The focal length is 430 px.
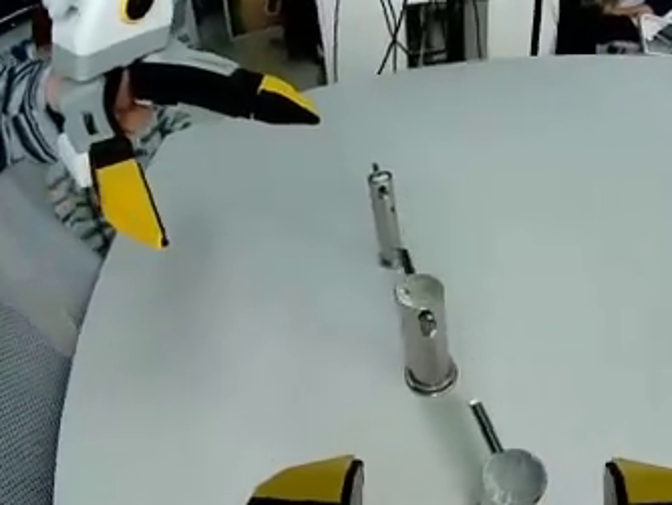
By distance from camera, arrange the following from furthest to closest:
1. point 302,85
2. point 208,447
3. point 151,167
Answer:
point 302,85
point 151,167
point 208,447

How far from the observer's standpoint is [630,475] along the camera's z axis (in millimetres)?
71

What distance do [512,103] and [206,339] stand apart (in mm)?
388

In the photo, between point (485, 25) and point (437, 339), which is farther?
point (485, 25)

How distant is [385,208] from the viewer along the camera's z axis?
9.50 inches

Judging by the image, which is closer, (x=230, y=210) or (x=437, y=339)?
(x=437, y=339)

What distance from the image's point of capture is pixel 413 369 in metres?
0.194

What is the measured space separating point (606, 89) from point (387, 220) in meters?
0.400

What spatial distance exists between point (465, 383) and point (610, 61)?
1.955 ft

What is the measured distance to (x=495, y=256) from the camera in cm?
25.7

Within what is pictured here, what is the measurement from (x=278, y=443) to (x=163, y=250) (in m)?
0.214

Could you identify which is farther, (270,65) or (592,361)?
(270,65)

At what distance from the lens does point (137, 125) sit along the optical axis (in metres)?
0.268

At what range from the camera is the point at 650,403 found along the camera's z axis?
156 millimetres

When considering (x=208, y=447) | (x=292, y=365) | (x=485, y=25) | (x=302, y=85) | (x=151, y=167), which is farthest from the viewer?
(x=302, y=85)

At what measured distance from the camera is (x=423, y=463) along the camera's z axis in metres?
0.173

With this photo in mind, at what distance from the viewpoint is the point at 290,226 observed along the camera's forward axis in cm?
32.8

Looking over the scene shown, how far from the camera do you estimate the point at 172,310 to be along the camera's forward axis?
0.954ft

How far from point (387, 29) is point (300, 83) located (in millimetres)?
1082

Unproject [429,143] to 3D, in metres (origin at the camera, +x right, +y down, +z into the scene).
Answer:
(0.084, -0.102, 0.382)

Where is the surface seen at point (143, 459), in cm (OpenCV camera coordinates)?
(-11.9, 11.2, 20.7)

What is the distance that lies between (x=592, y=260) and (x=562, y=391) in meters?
0.101

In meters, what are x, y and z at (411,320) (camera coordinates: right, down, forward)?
(0.030, 0.027, 0.166)
